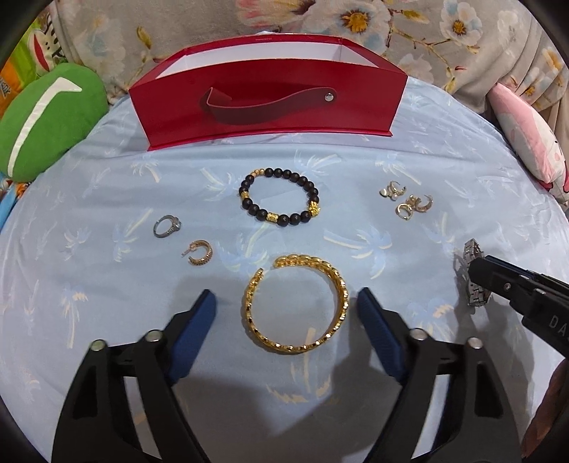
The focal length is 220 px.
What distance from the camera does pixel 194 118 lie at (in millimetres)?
212

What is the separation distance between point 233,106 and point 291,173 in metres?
0.107

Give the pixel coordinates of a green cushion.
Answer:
(46, 120)

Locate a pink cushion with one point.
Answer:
[526,142]

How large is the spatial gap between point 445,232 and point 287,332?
15.5 centimetres

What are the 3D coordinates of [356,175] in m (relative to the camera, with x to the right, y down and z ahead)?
(0.067, -0.052, 0.192)

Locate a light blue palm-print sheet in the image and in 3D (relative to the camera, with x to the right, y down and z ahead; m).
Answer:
(106, 285), at (-0.132, 0.040, 0.119)

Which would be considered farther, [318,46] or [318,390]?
[318,46]

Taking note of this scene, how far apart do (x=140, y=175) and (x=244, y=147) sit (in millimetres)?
116

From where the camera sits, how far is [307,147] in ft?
0.688

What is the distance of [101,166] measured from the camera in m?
0.209

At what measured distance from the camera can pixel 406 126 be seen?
0.927ft

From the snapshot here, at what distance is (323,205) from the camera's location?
0.550 feet

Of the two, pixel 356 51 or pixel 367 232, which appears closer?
pixel 367 232

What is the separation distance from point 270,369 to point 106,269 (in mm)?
140

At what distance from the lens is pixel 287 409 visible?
8.3 centimetres

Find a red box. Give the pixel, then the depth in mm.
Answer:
(270,118), 200 mm

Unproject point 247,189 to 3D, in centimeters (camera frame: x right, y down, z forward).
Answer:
(-3.0, -3.4, 17.3)

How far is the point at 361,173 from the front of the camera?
19.4 centimetres

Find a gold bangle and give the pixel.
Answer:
(342, 285)

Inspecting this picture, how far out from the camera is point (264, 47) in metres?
0.315

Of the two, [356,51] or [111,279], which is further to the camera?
[356,51]

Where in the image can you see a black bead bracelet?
[313, 188]
